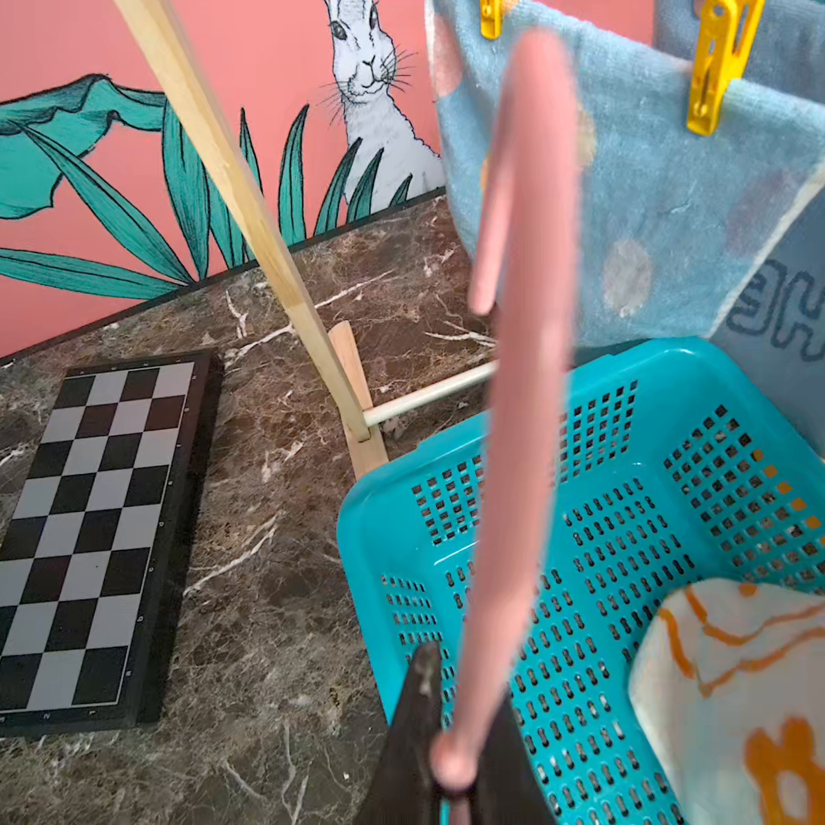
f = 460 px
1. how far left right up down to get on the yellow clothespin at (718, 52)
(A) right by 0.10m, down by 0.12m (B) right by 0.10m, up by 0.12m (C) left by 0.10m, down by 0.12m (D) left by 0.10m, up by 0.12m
B
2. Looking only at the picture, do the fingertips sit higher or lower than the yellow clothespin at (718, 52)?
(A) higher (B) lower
B
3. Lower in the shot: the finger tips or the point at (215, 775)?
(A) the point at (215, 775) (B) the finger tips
A
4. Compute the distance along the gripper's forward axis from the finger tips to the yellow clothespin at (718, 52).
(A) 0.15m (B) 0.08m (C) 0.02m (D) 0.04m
A
